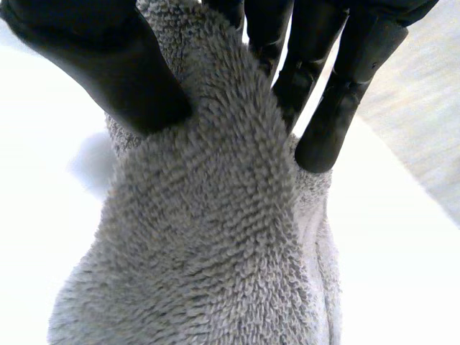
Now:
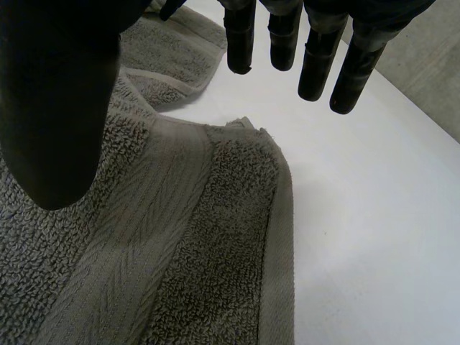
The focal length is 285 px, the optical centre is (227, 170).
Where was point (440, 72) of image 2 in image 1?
[449, 176]
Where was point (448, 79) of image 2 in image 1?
[456, 184]
